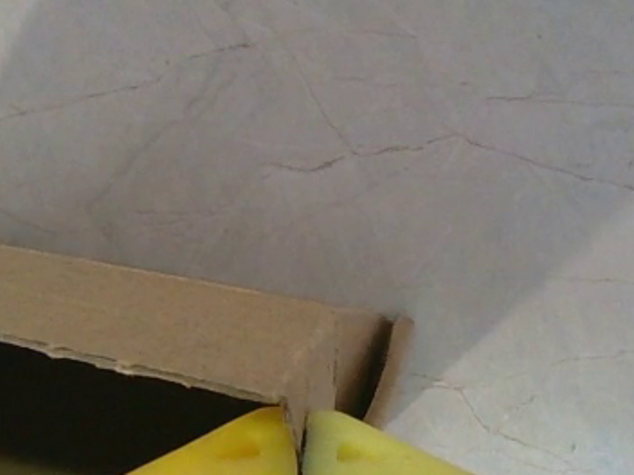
* **depth to the box wall at pixel column 80, row 299 (meters):** 0.107
* **range to the spot at pixel column 357, row 454 (meters):** 0.082
* **the spot at pixel column 240, row 340 observed depth (meters):** 0.097
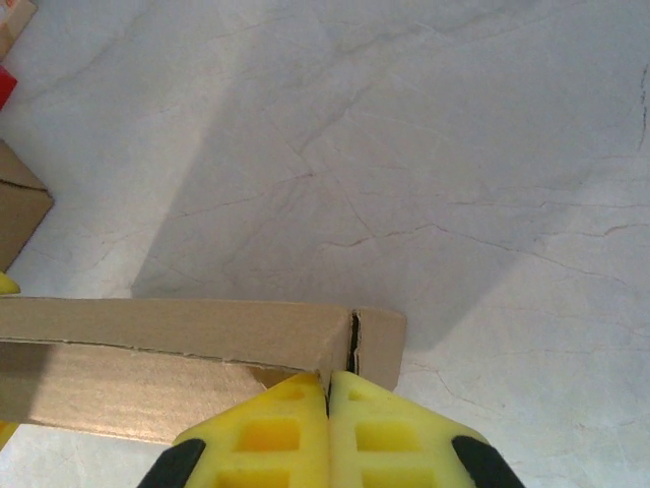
* **depth to the spot at pixel column 182, row 141 (meters):** 0.288
* **range to the spot at pixel column 634, row 439 (meters):** 0.206
* **the spot at pixel column 197, row 353 observed depth (meters):** 0.086
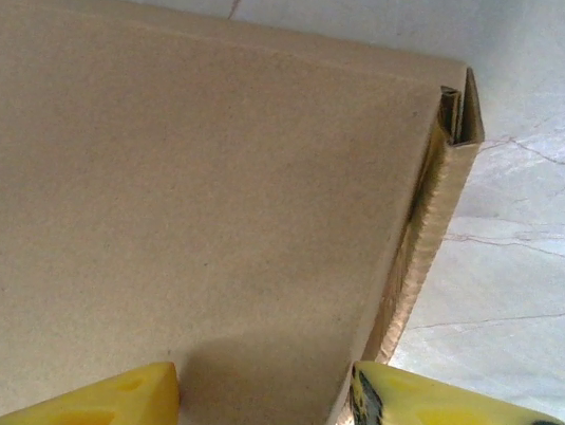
* **depth to the paper box at pixel column 188, row 183 (meters):** 0.096
* **range to the spot at pixel column 317, row 26 (meters):** 0.122
* **the spot at pixel column 516, row 76 observed depth (meters):** 0.111
